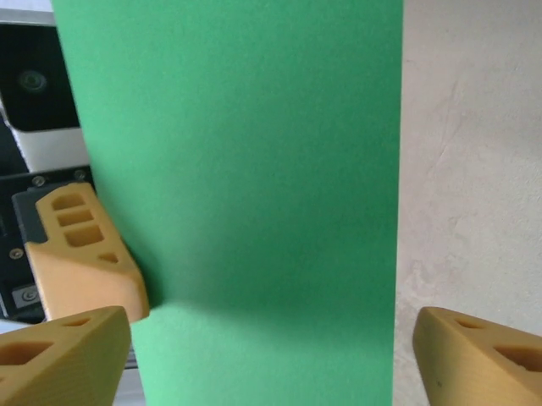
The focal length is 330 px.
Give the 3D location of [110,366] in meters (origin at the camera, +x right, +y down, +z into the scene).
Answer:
(-0.040, 0.042, 0.084)

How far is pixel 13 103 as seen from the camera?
129 mm

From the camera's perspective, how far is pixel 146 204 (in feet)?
0.319

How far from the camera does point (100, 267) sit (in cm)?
9.7

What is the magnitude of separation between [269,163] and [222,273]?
3.5 centimetres

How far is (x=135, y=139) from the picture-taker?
0.093 m

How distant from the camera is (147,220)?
0.099 m

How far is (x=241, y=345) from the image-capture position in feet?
0.323

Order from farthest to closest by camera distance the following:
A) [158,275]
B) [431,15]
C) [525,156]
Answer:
[431,15] → [525,156] → [158,275]

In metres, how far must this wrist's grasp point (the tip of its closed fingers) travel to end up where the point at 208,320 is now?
0.020

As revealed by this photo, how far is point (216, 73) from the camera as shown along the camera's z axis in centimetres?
7.6

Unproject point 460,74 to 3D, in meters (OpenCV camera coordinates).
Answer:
(0.159, -0.106, 0.275)

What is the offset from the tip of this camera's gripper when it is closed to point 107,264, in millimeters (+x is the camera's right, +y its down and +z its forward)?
(-49, -15, 5)

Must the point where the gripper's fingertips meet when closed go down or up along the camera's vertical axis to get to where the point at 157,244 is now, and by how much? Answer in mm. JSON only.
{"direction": "up", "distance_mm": 21}

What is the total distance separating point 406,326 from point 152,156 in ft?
0.988

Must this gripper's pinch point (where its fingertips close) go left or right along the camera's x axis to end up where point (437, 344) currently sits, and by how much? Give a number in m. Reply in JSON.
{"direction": "right", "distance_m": 0.041}

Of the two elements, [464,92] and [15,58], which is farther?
[464,92]

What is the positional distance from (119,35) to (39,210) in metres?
0.069

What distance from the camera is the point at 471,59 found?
0.267m

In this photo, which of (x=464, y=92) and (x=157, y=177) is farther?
(x=464, y=92)

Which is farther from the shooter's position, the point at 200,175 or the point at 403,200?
the point at 403,200

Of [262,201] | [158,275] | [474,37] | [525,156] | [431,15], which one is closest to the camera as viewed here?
[262,201]

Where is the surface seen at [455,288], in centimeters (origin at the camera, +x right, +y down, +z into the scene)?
(15.0, 7.1, 26.6)

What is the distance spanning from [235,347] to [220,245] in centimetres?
3.3

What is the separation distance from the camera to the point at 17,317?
0.501 ft

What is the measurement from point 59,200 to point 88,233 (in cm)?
2.3

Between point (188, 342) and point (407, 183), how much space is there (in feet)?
0.910
